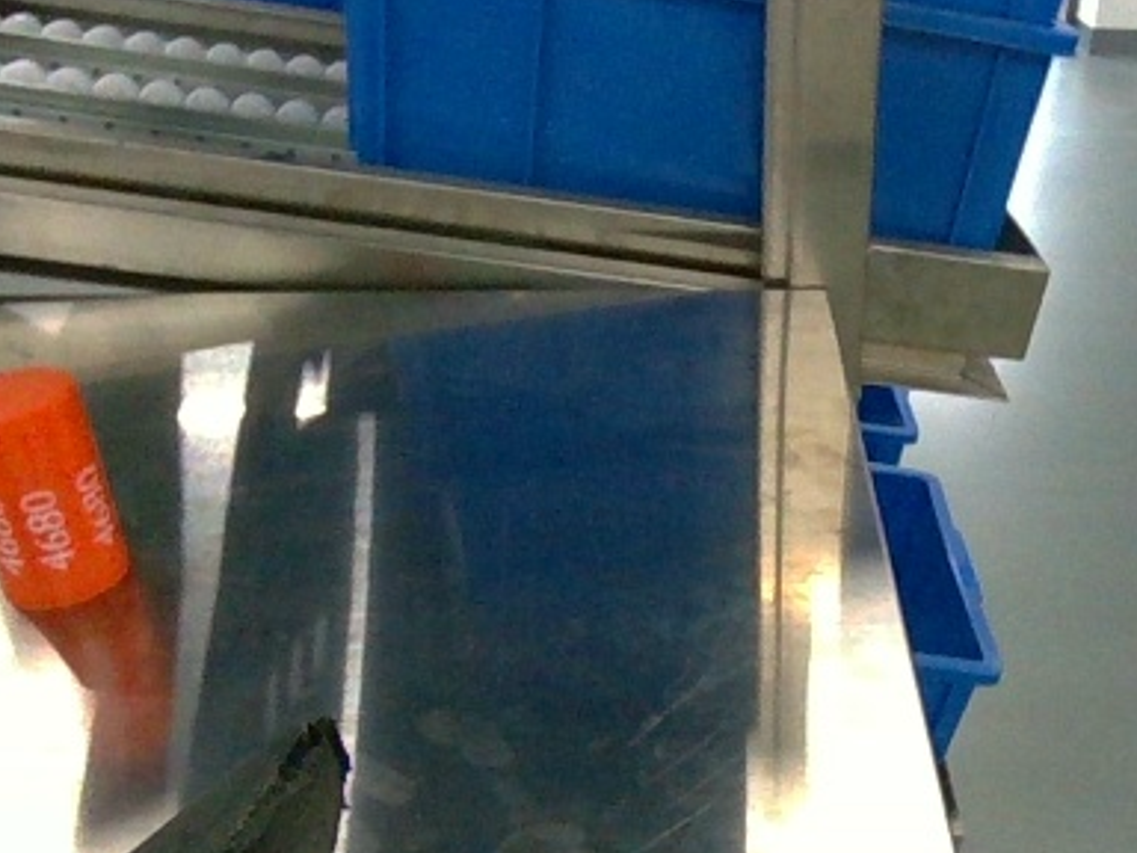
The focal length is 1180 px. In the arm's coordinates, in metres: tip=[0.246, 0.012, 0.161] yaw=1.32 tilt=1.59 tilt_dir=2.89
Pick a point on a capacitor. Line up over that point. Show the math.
Capacitor: at (31, 490)
Going straight down, the gripper lands: below the picture
Gap right in the picture ≈ -0.260 m
Gap up in the picture ≈ 0.291 m
Picture right, in the arm's axes = (cos(yaw), sin(yaw)) = (cos(1.32), sin(1.32)) = (0.248, 0.969)
Picture up, in the arm's axes = (-sin(yaw), cos(yaw)) = (-0.969, 0.248)
Move = gap right * picture right + gap up * picture up = -0.260 * (0.248, 0.969) + 0.291 * (-0.969, 0.248) = (-0.346, -0.180) m
New position = tip + move = (0.246, 0.012) + (-0.346, -0.180) = (-0.100, -0.168) m
Length of the move = sqrt((-0.346)^2 + (-0.180)^2) = 0.390 m
Lined up already (within 0.02 m)? 0.390 >= 0.02, so no
